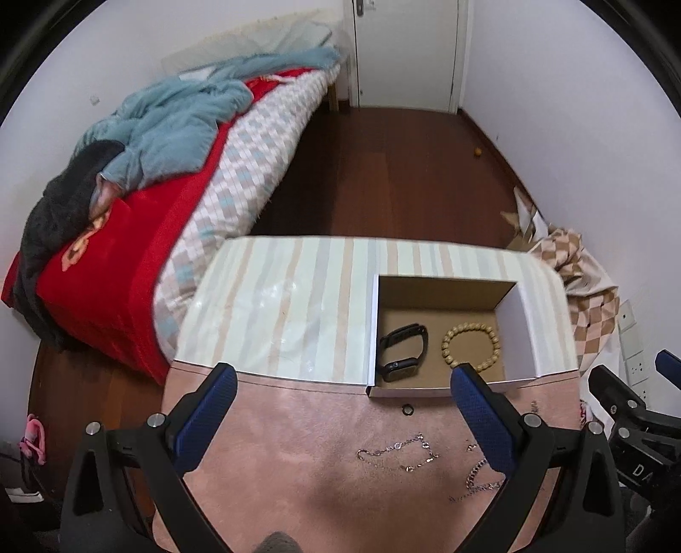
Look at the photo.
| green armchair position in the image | no green armchair in this image |
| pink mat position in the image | (297, 425) |
